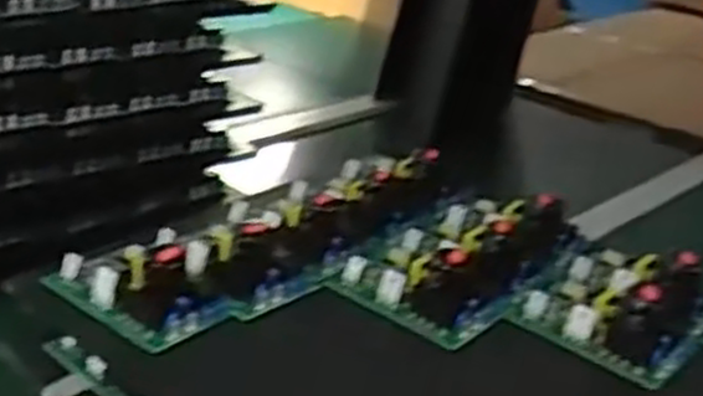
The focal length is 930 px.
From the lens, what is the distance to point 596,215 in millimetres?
1178

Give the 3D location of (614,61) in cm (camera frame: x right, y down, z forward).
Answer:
(58.8, -30.6, 209.2)

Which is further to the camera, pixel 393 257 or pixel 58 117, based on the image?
pixel 58 117

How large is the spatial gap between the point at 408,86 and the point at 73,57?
59.4 centimetres

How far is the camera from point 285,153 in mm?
1372

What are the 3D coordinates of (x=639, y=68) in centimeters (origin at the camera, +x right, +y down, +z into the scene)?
(63.3, -28.4, 206.0)

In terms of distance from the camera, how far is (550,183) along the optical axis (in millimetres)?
1681

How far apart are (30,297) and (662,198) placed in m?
0.846

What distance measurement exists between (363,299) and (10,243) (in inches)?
16.53

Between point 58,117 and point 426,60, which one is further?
point 426,60

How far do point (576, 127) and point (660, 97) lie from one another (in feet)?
1.303

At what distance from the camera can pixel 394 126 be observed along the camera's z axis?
1361 millimetres

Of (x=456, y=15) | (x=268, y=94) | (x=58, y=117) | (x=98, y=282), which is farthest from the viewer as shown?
(x=268, y=94)

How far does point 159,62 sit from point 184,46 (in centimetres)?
3.2

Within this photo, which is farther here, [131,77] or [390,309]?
[131,77]

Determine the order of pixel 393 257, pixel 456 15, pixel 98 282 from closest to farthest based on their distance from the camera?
pixel 98 282
pixel 393 257
pixel 456 15

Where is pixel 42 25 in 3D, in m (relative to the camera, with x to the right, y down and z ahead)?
(-0.275, -0.154, 0.826)

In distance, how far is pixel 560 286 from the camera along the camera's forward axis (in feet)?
2.203

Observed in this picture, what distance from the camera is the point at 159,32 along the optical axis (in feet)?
2.991

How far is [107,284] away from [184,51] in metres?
0.418

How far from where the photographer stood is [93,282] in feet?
1.888

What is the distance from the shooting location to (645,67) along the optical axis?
205.7 centimetres

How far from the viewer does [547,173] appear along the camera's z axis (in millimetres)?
1690
